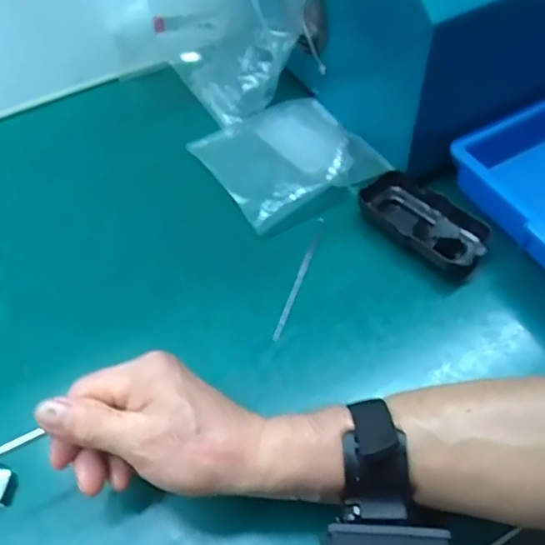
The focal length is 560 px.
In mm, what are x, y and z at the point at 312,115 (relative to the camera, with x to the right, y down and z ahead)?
(40, -155, 556)

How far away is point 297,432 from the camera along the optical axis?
0.317m

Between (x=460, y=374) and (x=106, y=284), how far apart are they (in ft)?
0.962

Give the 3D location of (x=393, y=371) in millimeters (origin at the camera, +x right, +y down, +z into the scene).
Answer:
(89, 73, 414)

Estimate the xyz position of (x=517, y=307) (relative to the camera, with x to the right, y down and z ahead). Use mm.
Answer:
(195, 28, 449)

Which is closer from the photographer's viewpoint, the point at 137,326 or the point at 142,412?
the point at 142,412

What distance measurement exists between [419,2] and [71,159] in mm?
357

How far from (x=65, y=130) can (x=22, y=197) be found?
88 mm

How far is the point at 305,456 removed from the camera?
1.021 ft

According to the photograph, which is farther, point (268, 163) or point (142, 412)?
point (268, 163)

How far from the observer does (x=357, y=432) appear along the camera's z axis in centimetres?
31.8

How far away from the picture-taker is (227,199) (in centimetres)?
49.5

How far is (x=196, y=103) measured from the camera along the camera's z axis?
58.1 centimetres

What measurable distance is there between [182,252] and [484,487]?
11.90 inches

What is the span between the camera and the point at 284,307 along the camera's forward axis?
0.445 meters

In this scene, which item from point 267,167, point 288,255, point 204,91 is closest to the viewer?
point 288,255

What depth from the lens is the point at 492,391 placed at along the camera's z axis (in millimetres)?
337

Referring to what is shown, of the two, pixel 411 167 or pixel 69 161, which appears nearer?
pixel 411 167

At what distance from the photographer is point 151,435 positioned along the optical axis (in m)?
0.306

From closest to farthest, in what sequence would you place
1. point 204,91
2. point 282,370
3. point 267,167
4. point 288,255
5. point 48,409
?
point 48,409
point 282,370
point 288,255
point 267,167
point 204,91

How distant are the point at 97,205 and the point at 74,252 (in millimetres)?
58

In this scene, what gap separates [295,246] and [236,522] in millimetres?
219

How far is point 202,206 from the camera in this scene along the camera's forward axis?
1.660 ft
